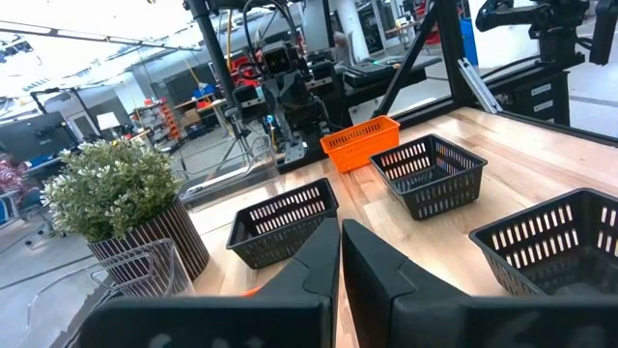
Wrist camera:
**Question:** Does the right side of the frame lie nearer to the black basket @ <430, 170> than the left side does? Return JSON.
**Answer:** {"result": "yes"}

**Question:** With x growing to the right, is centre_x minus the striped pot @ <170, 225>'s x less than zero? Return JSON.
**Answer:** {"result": "no"}

